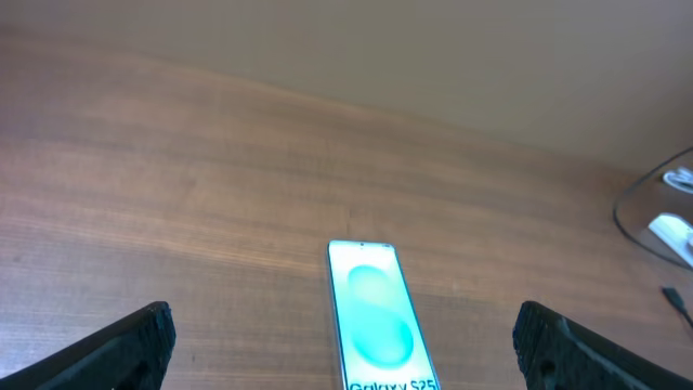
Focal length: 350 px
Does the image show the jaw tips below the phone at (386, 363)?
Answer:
No
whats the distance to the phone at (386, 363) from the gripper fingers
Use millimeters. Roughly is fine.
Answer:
Approximately 184 mm
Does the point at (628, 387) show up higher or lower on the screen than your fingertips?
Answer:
Lower
